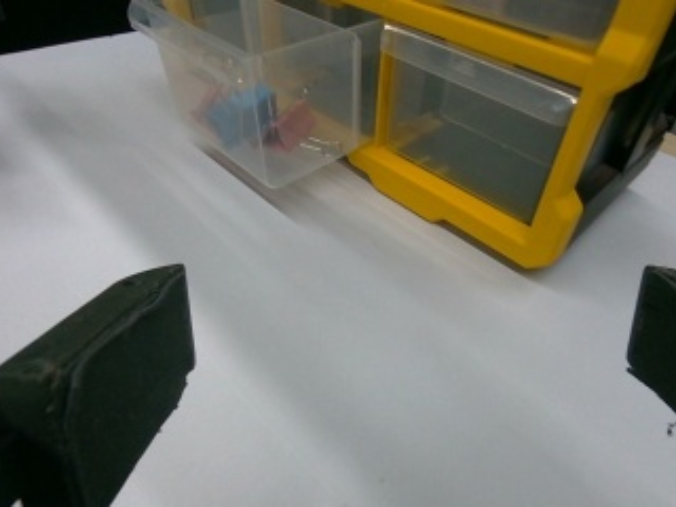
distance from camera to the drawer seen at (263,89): 0.23 m.
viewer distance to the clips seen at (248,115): 0.25 m.
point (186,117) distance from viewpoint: 0.32 m.
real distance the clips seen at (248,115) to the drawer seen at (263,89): 0.02 m.
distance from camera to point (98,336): 0.07 m.
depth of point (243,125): 0.26 m.
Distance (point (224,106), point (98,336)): 0.22 m.
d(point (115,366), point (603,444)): 0.20 m.
